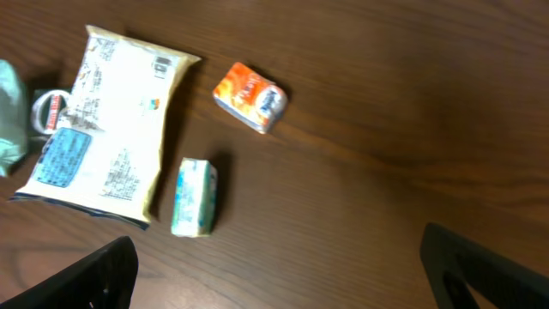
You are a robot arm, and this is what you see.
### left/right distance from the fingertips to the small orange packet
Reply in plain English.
2.6 cm left, approximately.

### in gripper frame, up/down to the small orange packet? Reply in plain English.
0.2 cm up in the wrist view.

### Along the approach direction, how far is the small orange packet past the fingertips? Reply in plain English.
Roughly 23.0 cm ahead of the tips.

